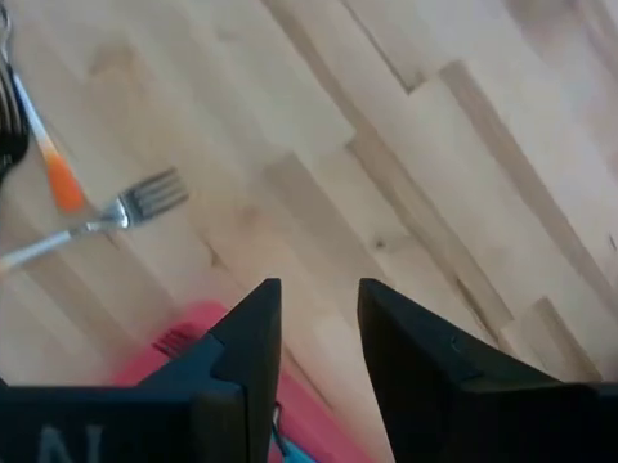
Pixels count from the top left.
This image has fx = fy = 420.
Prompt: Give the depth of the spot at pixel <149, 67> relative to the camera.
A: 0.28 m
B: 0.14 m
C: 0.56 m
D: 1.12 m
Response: A: 0.28 m

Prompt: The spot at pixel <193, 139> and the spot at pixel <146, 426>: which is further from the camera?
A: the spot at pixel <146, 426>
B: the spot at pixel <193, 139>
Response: B: the spot at pixel <193, 139>

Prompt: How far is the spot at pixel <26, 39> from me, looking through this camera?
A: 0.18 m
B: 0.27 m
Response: B: 0.27 m

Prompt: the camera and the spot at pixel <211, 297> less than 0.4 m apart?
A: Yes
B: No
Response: A: Yes

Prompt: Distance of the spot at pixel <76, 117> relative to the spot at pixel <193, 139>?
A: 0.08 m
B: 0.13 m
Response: A: 0.08 m

